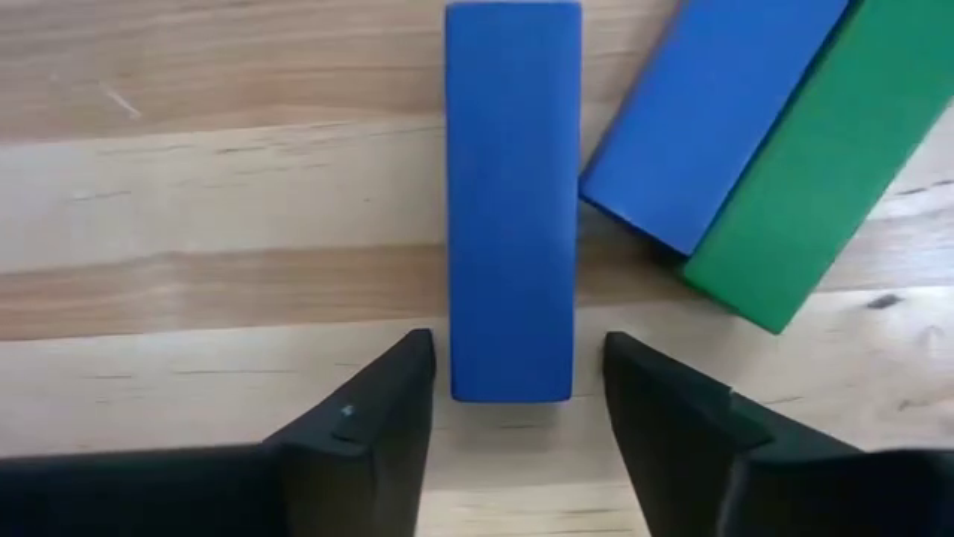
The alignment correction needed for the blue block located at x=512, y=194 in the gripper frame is 0.01 m to the left and 0.04 m up.
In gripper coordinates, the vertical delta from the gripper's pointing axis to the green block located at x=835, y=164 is 0.04 m up.
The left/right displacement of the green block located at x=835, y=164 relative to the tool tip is 0.05 m to the right.
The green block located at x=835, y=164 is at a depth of 0.09 m.
